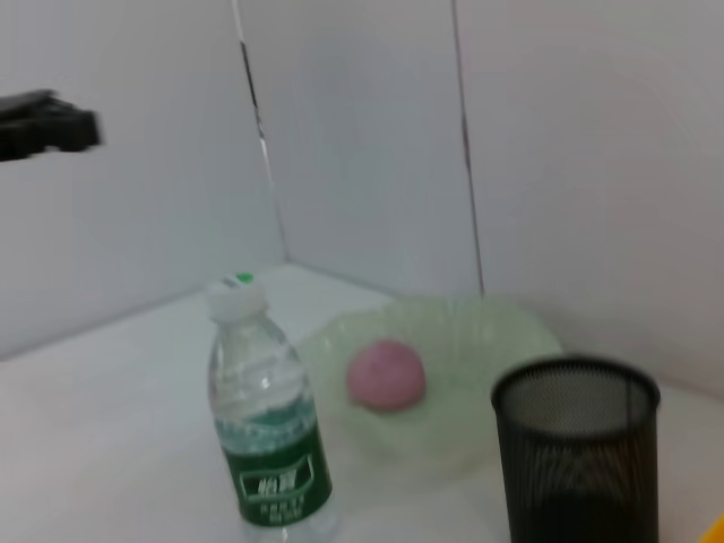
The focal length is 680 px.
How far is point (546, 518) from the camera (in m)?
0.345
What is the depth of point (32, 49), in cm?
75.4
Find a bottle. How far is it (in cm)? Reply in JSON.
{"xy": [266, 424], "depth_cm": 38.4}
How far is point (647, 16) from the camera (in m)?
0.445
